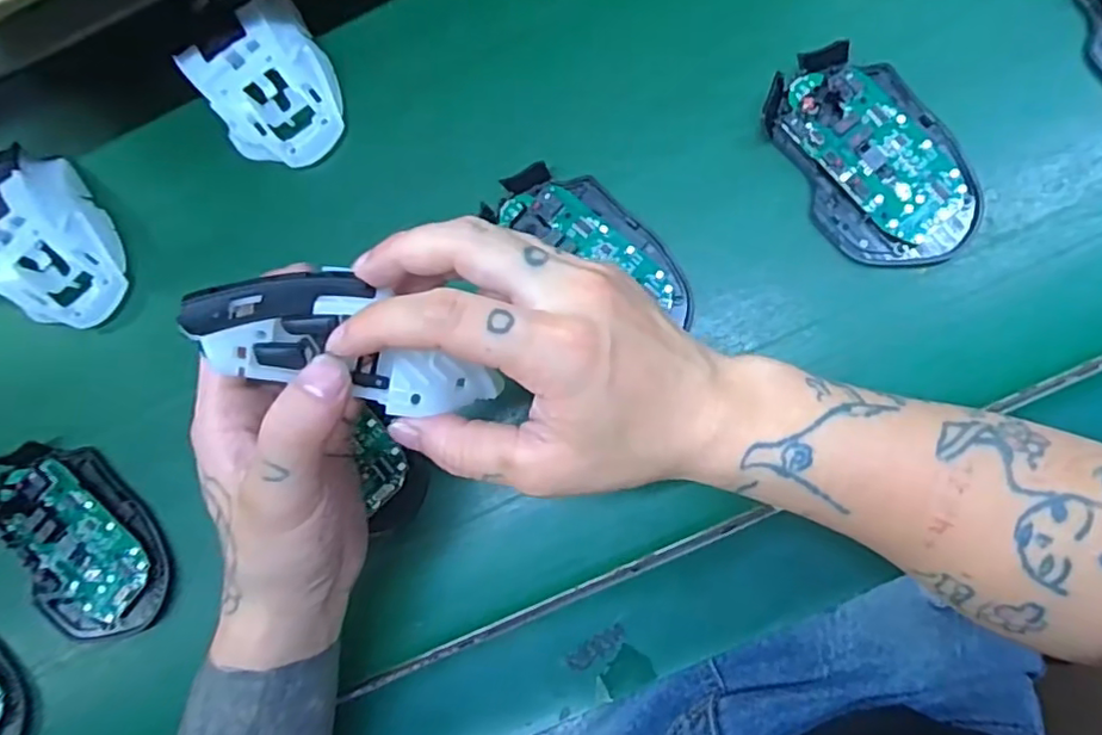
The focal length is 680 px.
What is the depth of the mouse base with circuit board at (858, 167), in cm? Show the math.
Edge pixels: (813, 50), (930, 265)
Real span ≈ 12.0 cm
Span in the image = √((930 − 813)² + (265 − 50)²) = 245 px
Distance = focal length × real span / span in the image = 680 × 12.0 / 245 = 33.3 cm
